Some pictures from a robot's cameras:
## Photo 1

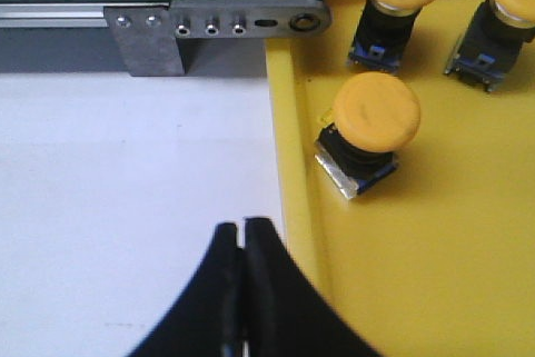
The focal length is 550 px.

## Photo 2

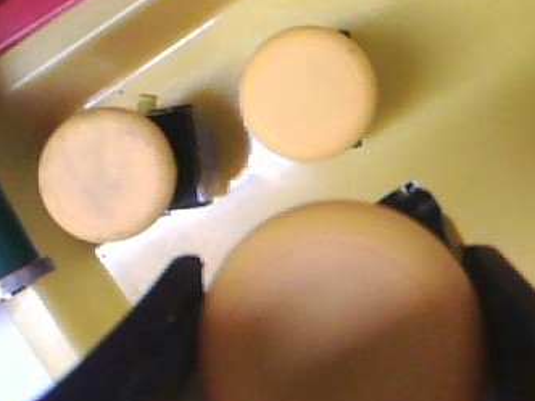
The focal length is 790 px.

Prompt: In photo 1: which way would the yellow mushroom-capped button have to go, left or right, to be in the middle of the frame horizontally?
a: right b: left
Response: b

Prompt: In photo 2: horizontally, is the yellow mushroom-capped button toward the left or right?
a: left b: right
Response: a

